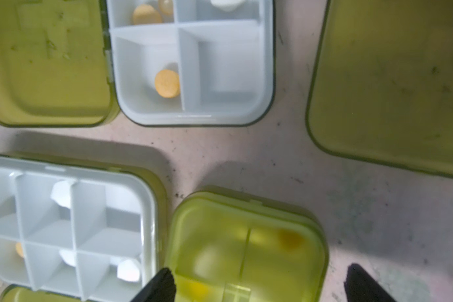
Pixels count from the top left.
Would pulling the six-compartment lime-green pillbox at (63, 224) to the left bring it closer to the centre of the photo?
no
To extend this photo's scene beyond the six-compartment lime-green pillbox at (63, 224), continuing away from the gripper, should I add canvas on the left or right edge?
left
